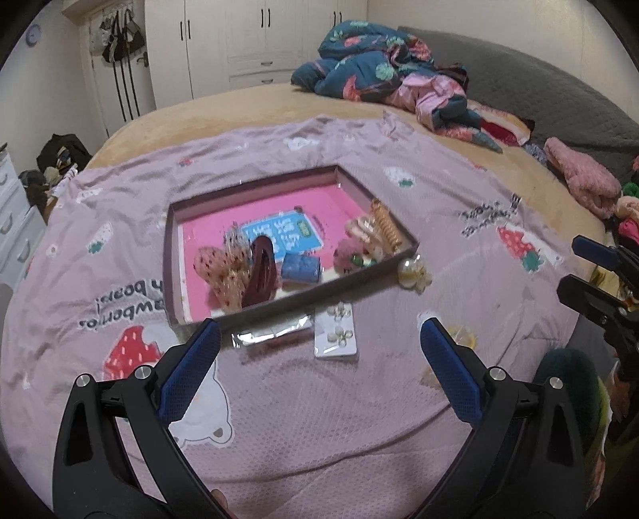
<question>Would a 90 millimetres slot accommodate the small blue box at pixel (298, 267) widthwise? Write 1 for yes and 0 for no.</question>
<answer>1</answer>
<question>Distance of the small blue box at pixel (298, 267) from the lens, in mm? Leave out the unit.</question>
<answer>272</answer>
